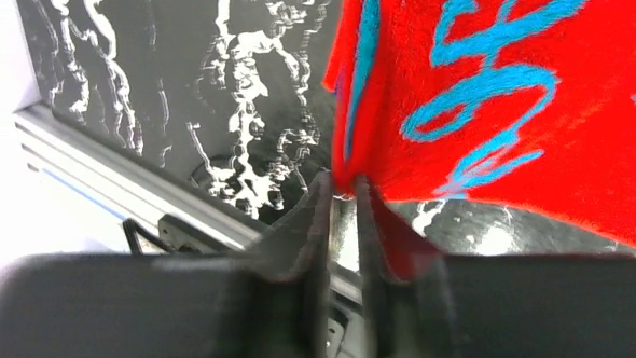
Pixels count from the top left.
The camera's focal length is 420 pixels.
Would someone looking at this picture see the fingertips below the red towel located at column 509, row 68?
yes
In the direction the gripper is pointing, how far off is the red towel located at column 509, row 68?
5.1 centimeters
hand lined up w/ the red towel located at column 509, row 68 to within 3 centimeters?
no
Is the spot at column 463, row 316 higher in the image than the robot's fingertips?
no
